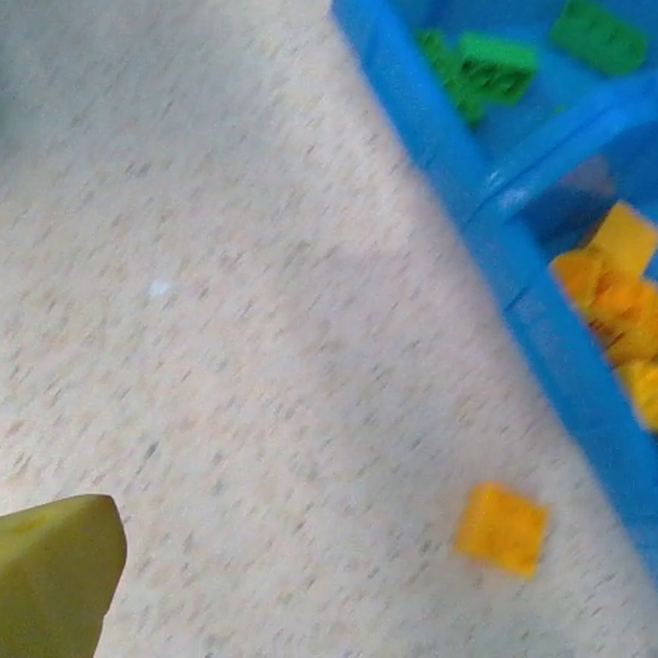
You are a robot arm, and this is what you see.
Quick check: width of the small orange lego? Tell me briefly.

Probably around 0.037 m.

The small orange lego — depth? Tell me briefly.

That's 0.246 m.

